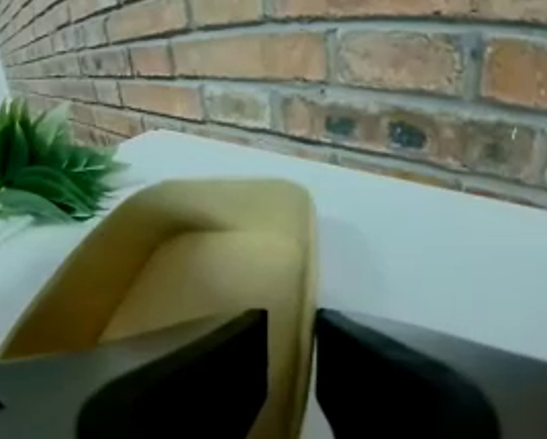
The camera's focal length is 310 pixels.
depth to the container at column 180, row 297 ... 0.169 metres
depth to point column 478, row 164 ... 0.207 metres
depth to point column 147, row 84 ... 0.419 metres
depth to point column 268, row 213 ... 0.177 metres
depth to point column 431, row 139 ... 0.220 metres
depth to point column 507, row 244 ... 0.172 metres
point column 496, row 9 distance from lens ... 0.140 metres
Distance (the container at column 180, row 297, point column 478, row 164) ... 0.228 metres
